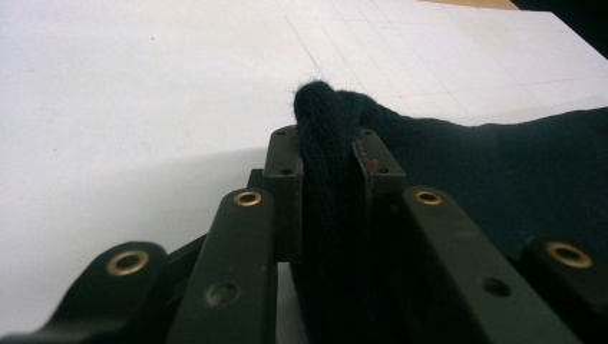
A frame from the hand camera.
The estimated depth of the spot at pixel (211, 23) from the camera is 0.227 metres.
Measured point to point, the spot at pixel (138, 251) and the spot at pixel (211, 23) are 0.208 metres apart.
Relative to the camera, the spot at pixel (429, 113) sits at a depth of 0.250 metres.
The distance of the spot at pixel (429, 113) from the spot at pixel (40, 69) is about 0.254 metres.
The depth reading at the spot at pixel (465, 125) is 0.258 metres.
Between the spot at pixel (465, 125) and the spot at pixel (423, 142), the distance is 0.072 metres.
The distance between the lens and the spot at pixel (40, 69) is 0.161 metres.
